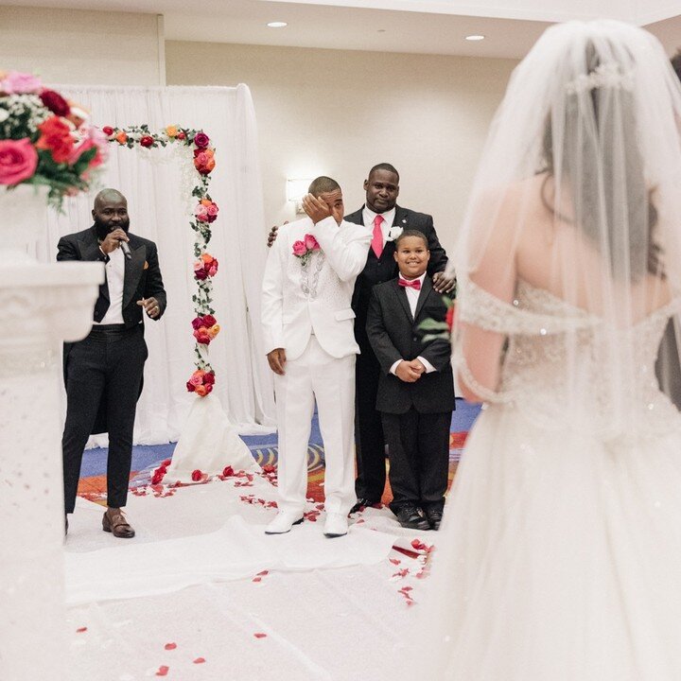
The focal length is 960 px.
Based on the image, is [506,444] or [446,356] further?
[446,356]

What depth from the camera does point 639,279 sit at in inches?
77.0

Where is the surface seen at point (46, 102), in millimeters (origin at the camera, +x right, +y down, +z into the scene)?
(-616, -499, 2021)

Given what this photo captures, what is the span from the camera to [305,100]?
30.0ft

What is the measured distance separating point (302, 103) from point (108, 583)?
6.06 m

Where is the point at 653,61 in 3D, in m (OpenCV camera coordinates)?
(0.63, -0.56, 1.93)

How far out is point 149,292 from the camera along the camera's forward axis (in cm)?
512

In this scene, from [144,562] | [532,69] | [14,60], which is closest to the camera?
[532,69]

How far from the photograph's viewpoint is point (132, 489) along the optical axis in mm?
5965

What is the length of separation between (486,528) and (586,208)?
0.71 metres

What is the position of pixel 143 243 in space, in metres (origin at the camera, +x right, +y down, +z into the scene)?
(-1.03, -0.51, 5.03)

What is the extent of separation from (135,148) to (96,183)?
5142 millimetres

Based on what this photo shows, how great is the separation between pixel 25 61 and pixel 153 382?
2.64 m

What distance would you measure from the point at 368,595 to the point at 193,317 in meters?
4.19

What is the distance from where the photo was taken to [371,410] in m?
5.20

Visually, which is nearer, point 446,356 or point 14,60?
point 446,356

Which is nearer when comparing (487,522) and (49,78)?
(487,522)

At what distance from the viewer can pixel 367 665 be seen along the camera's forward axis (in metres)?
3.29

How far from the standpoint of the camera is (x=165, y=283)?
7.59 m

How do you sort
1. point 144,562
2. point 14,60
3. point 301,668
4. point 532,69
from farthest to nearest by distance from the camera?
point 14,60, point 144,562, point 301,668, point 532,69

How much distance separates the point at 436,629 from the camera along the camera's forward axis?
2.13 metres

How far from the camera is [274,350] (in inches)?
189

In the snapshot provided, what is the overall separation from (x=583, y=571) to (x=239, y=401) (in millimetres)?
6174
